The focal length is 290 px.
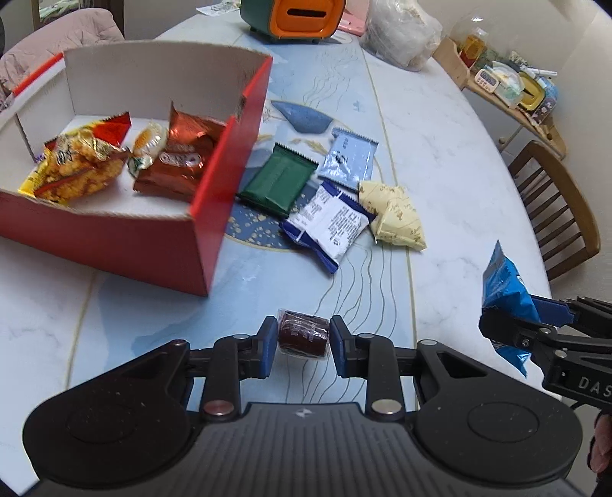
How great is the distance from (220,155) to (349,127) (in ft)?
0.913

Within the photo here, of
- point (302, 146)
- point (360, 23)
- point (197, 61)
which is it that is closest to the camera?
point (197, 61)

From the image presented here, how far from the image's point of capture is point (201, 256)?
0.516 ft

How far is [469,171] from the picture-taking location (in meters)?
0.409

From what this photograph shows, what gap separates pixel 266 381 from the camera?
7.69 inches

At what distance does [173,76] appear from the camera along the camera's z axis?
0.798 ft

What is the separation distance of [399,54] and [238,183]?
591 mm

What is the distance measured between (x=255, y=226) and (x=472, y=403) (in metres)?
0.227

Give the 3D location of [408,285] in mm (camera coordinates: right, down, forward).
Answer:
(102, 30, 266)

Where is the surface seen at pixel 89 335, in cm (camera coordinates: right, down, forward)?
(-16.7, 6.3, 17.1)

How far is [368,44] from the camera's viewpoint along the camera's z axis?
573mm

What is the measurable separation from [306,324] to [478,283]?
254 mm

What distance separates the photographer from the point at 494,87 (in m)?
0.653

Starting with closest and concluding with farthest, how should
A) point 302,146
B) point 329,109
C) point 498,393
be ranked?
point 498,393 → point 302,146 → point 329,109

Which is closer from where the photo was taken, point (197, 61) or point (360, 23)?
point (197, 61)

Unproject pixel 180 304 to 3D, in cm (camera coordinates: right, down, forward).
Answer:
(-9.5, 3.8, 20.6)

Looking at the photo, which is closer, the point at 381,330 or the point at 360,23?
the point at 381,330

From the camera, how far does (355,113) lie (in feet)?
1.299

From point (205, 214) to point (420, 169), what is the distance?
1.056ft

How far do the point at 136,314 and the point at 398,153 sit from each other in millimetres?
370

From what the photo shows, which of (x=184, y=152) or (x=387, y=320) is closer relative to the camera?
(x=184, y=152)

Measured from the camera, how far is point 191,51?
220mm

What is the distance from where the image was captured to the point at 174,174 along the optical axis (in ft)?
0.712
